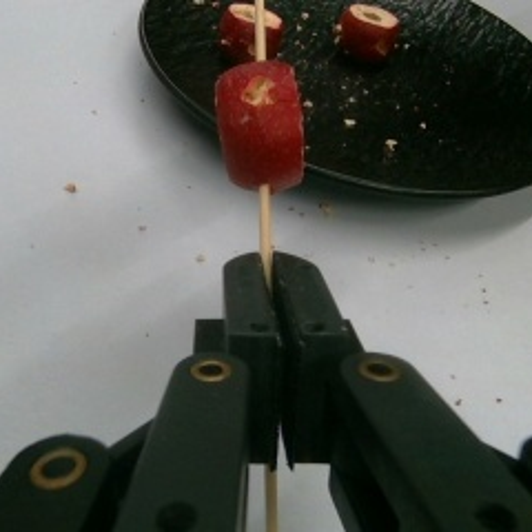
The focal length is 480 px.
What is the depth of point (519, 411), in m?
0.146
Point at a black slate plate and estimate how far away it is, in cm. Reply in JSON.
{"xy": [466, 96], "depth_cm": 23.6}
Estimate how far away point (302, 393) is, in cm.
7.6
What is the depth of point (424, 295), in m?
0.169
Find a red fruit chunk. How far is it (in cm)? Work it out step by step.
Pixel: (258, 89)
Edges: (253, 62), (265, 181)
Apparent size = √((265 - 253)² + (181 - 62)²) = 120 px
Physical size ≈ 2.2 cm
Depth = focal length · physical size / apparent size = 480 · 2.2 / 120 = 8.8 cm
